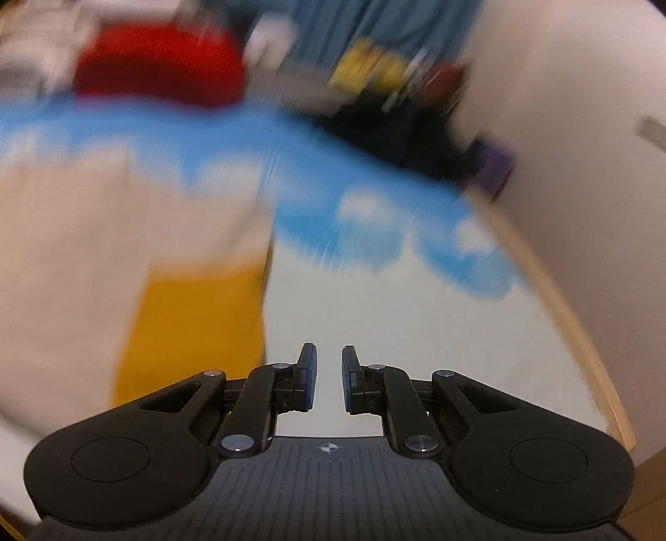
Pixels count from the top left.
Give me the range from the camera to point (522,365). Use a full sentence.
From where the picture was taken, point (522,365) is about 41.4 centimeters away.
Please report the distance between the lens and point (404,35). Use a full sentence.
The z-distance from the camera to point (404,35) is 156.2 centimeters.
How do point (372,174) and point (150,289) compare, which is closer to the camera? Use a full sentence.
When point (372,174) and point (150,289) are compared by distance to the camera, the closer is point (150,289).
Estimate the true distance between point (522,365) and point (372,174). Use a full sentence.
Measured in 3D, the distance from point (522,365) to point (372,174) is 59.2 centimeters.
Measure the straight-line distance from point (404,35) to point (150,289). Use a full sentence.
Point (404,35) and point (150,289) are 220.1 centimeters apart.
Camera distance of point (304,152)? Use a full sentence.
Looking through the camera, point (304,152) is about 75.7 centimeters away.
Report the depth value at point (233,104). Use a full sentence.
The camera depth at point (233,104) is 82.3 centimeters.
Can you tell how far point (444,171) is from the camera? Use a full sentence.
The camera is separated from point (444,171) by 92.4 centimeters.
